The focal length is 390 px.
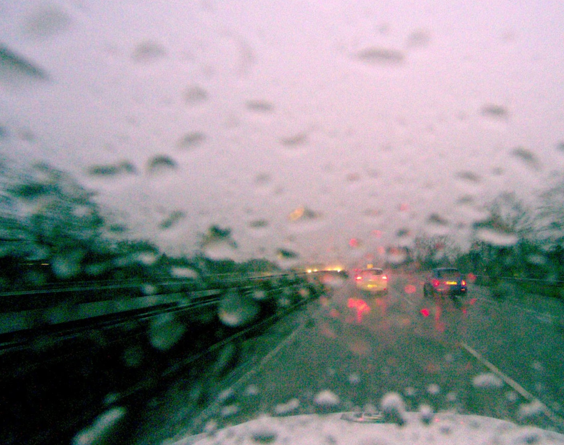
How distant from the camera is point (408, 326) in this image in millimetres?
8788

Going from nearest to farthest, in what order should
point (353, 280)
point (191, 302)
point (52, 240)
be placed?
point (191, 302) → point (353, 280) → point (52, 240)

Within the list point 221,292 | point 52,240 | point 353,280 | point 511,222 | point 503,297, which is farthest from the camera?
point 511,222

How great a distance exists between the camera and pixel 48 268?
2917 cm

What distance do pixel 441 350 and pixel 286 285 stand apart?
10.9 meters

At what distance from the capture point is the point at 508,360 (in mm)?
5388

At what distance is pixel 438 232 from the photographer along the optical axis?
1605 centimetres

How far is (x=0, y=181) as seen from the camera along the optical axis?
2954cm

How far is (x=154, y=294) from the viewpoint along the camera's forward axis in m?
7.24

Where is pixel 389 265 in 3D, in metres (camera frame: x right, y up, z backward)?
(5.50, -2.13, -18.94)

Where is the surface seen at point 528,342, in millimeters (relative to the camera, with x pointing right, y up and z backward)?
(4716, -2259, -6506)

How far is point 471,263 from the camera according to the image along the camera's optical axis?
51.0 feet

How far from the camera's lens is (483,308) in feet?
49.1

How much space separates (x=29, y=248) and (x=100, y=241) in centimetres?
527

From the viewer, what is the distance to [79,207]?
2977cm

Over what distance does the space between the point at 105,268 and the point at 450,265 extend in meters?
26.6

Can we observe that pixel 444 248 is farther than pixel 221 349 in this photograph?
Yes

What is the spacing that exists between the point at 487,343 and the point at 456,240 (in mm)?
9886

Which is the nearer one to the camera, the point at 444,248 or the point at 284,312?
the point at 284,312

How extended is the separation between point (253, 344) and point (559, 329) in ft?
23.6

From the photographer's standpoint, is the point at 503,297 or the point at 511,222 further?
the point at 511,222

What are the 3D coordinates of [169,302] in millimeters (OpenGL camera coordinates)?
(-2084, -1563, -8073)

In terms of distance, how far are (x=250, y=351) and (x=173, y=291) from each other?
6.02 feet
